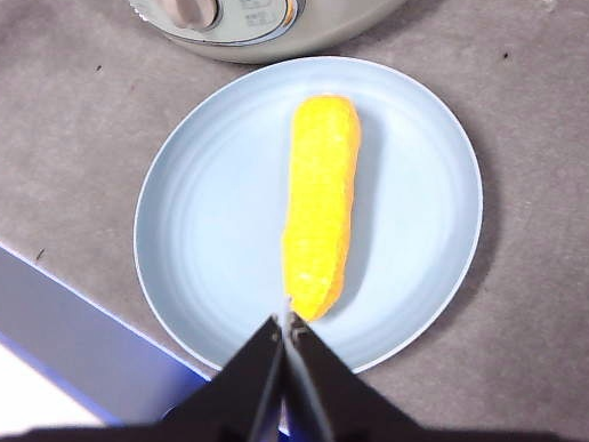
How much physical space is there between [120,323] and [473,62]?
0.273 m

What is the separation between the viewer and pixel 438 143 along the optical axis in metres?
0.296

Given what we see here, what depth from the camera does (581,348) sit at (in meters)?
0.248

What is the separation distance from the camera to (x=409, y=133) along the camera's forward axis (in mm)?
309

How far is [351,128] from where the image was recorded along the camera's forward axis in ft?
0.943

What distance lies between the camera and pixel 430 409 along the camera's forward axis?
0.254m

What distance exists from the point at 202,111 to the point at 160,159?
4.2 cm

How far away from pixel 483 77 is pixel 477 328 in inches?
6.11

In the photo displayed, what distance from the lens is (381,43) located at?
0.349 m

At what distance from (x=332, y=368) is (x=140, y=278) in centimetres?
21.9

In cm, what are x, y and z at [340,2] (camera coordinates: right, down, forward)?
(2.7, -12.6, 30.1)

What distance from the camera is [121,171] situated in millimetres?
364

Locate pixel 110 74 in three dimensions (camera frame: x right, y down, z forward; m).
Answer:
(-0.145, -0.115, 0.406)

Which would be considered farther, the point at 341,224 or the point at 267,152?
the point at 267,152

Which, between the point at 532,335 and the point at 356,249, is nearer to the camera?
the point at 532,335

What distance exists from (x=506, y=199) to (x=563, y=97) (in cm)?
7.2

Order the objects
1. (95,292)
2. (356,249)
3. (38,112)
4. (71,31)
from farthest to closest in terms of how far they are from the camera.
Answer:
1. (71,31)
2. (38,112)
3. (95,292)
4. (356,249)

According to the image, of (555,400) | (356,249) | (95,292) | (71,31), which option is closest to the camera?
(555,400)

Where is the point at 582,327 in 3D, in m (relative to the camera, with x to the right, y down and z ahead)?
(0.139, 0.051, 0.251)

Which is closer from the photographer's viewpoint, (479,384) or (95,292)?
(479,384)

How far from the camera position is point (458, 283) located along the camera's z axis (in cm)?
25.5

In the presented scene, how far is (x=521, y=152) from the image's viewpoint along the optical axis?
0.295 metres

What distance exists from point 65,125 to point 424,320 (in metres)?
0.305
